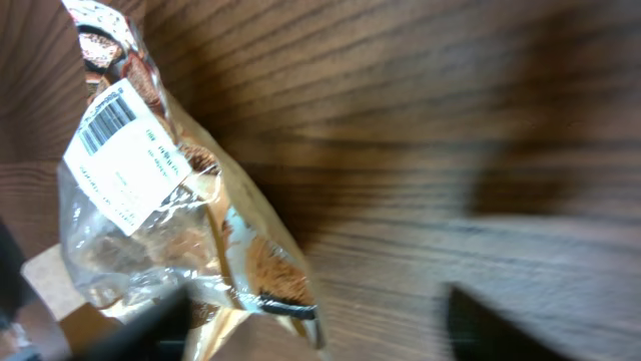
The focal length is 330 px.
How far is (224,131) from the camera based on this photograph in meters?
0.148

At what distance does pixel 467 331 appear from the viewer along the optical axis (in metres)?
0.074

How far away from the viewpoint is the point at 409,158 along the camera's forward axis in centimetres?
11.2

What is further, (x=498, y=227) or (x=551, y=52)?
(x=498, y=227)

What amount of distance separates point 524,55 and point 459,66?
0.016 m

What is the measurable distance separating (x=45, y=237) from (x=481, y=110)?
40.9 cm

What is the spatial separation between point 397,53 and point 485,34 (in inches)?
0.96

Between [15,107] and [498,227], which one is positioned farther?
[15,107]

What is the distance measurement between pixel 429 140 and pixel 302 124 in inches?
1.87

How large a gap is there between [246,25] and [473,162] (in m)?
0.094

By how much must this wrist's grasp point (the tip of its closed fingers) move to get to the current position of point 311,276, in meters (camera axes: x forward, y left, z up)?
(0.065, 0.003, -0.013)

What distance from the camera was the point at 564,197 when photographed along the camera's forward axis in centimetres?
9.4

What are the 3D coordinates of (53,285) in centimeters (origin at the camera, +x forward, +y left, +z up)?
(26.3, 21.6, -8.7)

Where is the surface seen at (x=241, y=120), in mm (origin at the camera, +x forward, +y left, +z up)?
(140, 33, 25)

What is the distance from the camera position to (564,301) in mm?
106

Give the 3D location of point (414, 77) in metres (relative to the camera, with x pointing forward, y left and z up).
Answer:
(0.100, -0.030, 0.031)

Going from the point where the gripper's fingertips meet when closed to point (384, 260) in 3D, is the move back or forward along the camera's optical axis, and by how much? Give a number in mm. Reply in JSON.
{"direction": "forward", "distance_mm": 39}

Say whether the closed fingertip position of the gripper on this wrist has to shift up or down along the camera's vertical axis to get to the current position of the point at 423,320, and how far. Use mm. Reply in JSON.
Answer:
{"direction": "down", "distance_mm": 25}

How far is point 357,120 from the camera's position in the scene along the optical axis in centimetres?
11.5

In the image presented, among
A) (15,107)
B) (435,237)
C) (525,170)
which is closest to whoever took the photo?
(525,170)

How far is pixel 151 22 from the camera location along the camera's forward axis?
0.142m

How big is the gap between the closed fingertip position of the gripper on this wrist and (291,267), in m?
0.024

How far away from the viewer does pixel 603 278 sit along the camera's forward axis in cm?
9.7

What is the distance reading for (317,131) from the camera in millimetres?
124

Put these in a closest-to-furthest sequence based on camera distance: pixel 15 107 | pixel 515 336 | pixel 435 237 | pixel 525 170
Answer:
pixel 515 336, pixel 525 170, pixel 435 237, pixel 15 107

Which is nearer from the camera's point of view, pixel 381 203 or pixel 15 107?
pixel 381 203

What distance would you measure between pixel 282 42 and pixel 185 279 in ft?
0.301
